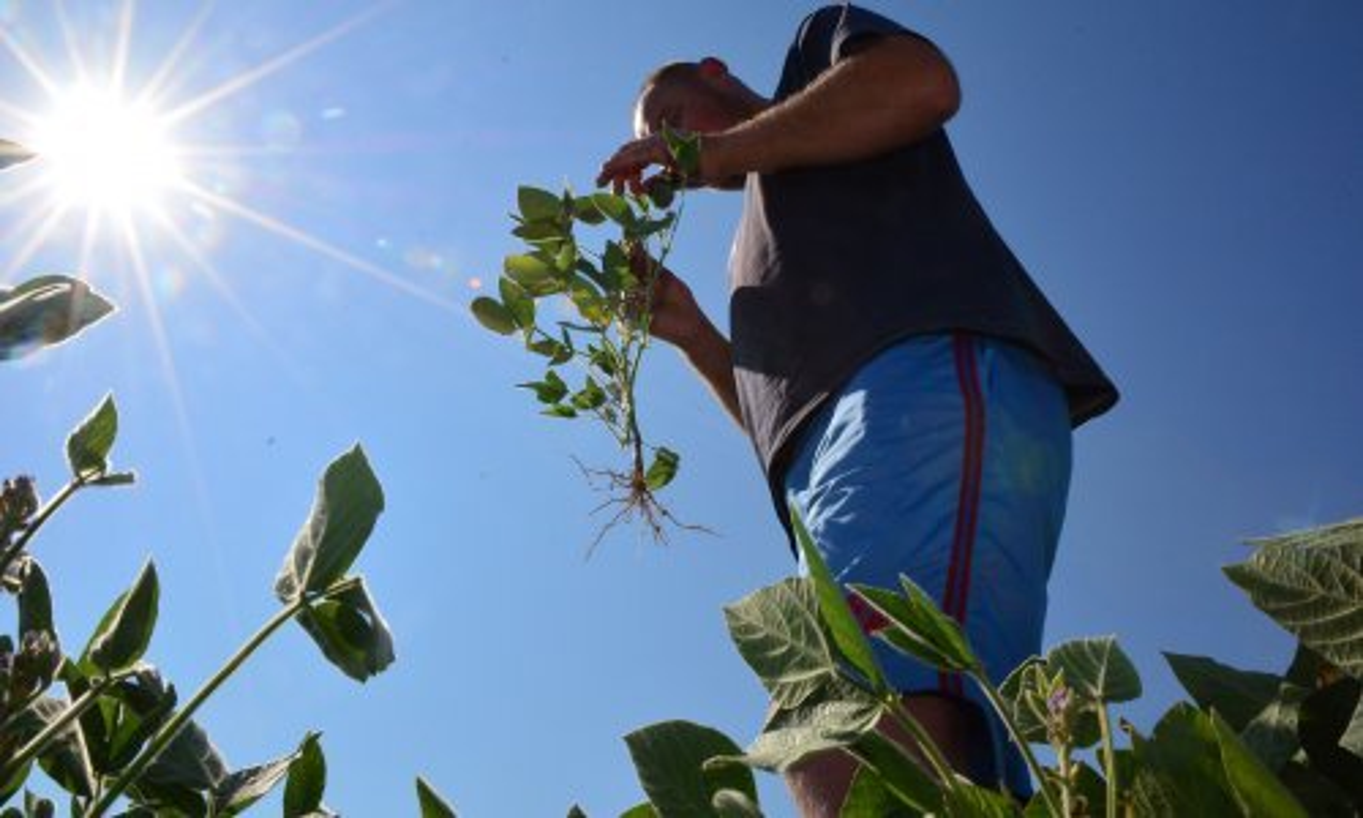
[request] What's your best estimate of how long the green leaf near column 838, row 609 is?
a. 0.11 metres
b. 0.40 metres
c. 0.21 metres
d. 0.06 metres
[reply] a
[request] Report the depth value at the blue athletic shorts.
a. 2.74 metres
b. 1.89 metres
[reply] b
